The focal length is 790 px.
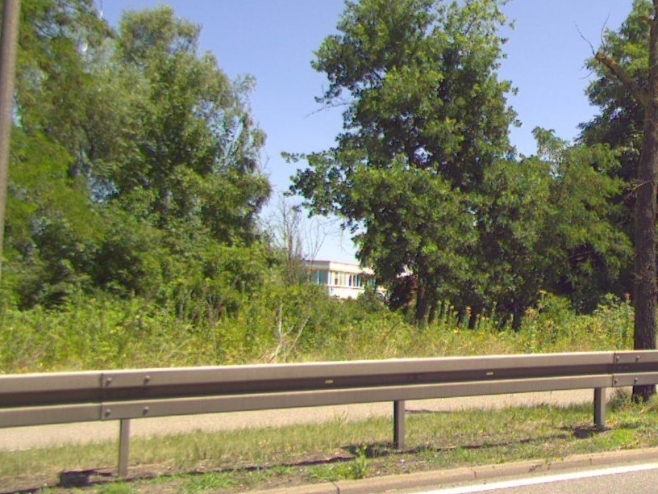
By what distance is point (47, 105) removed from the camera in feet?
84.7

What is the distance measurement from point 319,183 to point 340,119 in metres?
4.12

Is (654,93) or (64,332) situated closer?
(654,93)

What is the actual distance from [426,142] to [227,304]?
298 inches

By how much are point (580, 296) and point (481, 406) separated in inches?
645

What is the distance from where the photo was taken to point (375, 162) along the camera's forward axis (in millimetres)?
22518

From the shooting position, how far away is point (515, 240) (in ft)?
71.2

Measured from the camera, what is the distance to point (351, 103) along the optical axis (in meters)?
21.4

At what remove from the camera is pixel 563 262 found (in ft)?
75.7

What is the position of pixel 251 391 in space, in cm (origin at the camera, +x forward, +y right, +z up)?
(574, -51, -96)

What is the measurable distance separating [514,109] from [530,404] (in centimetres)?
1541

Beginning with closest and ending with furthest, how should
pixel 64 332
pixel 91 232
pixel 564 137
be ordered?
1. pixel 64 332
2. pixel 91 232
3. pixel 564 137

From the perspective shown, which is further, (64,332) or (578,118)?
(578,118)

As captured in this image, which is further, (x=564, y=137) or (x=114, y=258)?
(x=564, y=137)

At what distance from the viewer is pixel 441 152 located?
20.5 meters

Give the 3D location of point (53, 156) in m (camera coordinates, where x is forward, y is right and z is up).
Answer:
(21.75, -6.55, 2.11)

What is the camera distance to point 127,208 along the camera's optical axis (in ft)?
73.2

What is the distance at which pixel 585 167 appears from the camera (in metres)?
22.8

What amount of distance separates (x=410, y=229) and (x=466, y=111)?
3957 millimetres

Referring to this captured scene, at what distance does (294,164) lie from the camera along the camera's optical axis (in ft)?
65.7

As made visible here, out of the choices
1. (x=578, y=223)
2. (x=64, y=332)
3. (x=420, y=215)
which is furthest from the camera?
(x=578, y=223)

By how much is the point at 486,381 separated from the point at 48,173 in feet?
53.6

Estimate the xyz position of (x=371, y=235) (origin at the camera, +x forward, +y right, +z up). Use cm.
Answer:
(1912, 103, 27)
